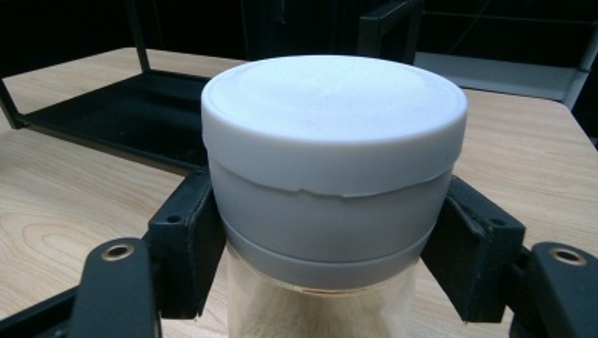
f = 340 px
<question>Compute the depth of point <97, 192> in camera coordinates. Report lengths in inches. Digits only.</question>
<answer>10.1</answer>
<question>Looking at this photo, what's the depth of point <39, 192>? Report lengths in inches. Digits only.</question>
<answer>10.2</answer>
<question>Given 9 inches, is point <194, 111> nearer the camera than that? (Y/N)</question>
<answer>N</answer>
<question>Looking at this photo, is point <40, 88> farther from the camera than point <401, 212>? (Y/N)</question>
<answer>Y</answer>
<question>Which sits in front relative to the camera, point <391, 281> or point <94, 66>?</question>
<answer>point <391, 281></answer>
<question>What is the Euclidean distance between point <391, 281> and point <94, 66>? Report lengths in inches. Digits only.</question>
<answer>24.9</answer>
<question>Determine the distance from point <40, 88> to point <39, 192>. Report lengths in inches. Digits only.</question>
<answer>11.6</answer>
